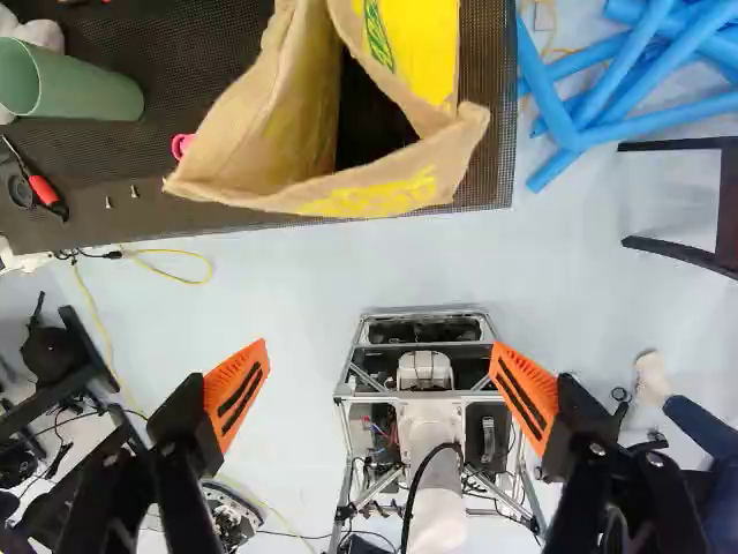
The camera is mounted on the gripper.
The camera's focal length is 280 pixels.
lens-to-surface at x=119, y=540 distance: 0.085 metres
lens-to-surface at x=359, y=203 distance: 0.207 metres
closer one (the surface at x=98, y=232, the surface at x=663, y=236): the surface at x=98, y=232
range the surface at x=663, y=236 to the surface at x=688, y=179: 0.210 metres
